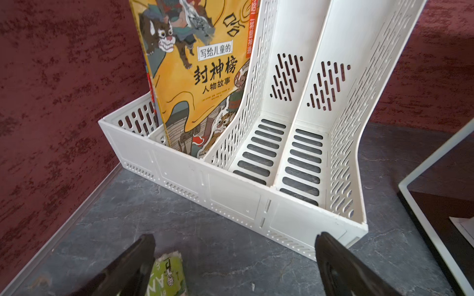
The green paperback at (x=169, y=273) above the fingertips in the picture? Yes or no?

No.

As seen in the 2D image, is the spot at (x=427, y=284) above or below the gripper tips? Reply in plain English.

In the 2D image, the spot at (x=427, y=284) is below the gripper tips.

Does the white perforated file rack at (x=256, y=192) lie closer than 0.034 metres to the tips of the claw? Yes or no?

No

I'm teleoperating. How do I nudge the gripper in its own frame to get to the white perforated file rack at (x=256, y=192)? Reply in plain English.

The TCP reaches the white perforated file rack at (x=256, y=192) after a tool-frame translation of 0.021 metres to the right, 0.026 metres down and 0.069 metres forward.

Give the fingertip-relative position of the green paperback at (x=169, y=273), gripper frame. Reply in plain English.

Estimate: 0.064 metres to the left, 0.087 metres down and 0.029 metres forward.

